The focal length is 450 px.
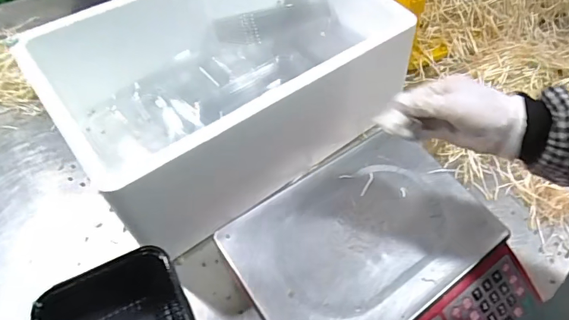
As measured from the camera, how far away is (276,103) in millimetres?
560

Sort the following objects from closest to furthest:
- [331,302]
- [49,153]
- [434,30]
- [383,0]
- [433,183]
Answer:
1. [331,302]
2. [433,183]
3. [383,0]
4. [49,153]
5. [434,30]

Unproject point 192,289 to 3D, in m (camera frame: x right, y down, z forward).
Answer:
(-0.120, 0.173, 0.641)

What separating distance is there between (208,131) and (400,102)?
0.237m

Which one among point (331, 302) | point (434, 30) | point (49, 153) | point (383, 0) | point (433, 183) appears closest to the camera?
point (331, 302)

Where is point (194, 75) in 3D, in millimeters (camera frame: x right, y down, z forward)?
(-160, -155, 840)

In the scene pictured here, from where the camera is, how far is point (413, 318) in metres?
0.486

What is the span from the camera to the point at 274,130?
0.606 metres

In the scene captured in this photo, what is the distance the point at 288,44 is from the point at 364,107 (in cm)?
17.9

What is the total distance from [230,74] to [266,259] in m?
0.399

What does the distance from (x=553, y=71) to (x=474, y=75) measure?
0.562 feet

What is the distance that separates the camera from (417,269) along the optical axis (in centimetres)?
51.1

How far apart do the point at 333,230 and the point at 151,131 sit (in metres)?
0.345

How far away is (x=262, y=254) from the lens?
0.539 m

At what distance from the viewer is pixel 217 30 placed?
2.532 ft

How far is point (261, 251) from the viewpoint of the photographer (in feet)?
1.776

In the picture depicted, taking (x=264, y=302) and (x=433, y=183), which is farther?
(x=433, y=183)

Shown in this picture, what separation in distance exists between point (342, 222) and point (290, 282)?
95 mm

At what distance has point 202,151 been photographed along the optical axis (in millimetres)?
542

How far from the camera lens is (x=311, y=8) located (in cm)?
78.5

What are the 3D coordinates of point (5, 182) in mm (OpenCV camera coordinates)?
(-425, 31, 774)

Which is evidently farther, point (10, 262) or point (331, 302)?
point (10, 262)

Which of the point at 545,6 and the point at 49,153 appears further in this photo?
the point at 545,6
